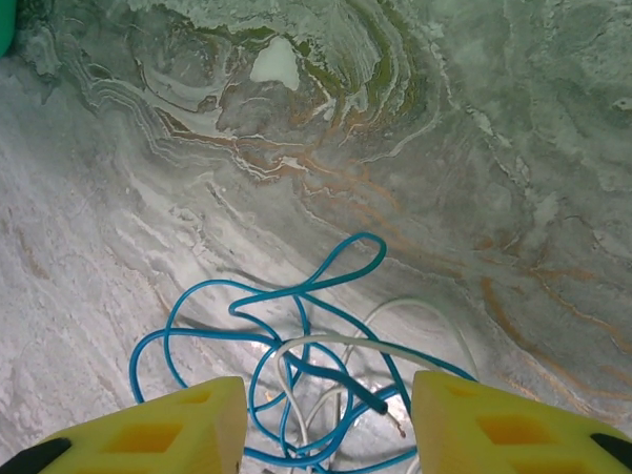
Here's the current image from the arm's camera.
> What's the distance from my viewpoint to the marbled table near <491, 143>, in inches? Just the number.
4.8
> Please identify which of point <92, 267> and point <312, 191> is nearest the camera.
point <312, 191>
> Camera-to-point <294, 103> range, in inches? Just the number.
5.9
